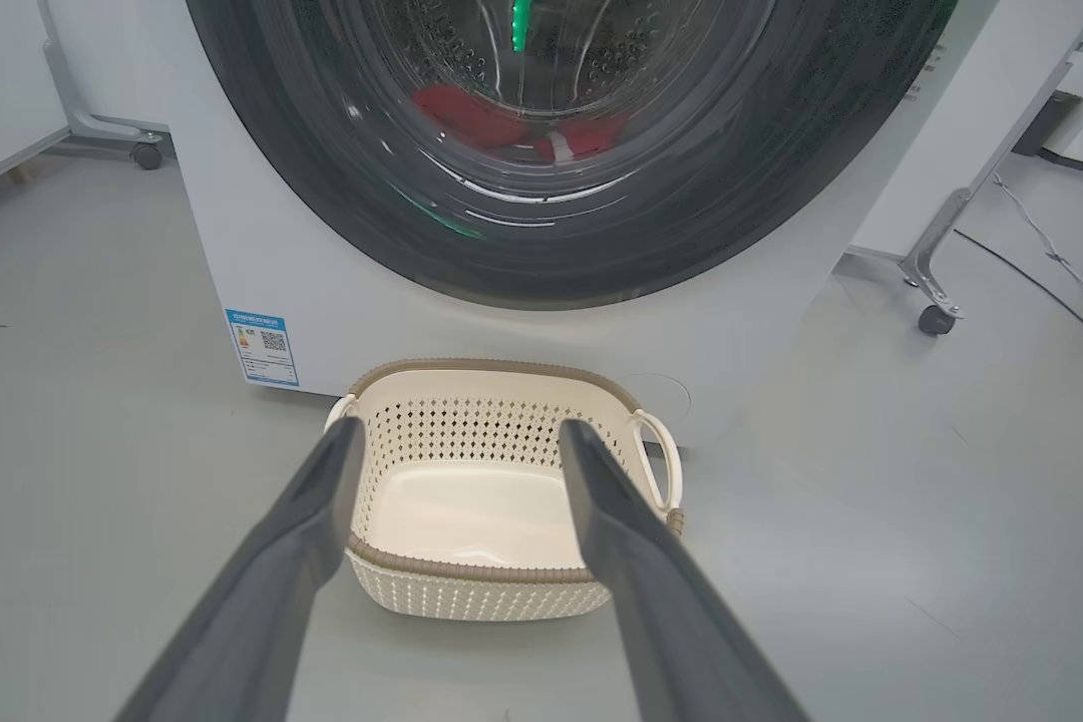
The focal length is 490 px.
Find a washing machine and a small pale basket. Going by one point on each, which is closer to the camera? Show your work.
Washing machine: at (553, 182), depth ~ 41.9 cm
Small pale basket: at (450, 534), depth ~ 53.4 cm
Compare the depths: 41.9 < 53.4
Closer to the camera: washing machine
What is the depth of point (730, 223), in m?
0.369
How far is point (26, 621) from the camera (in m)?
0.423
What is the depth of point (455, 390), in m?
0.533
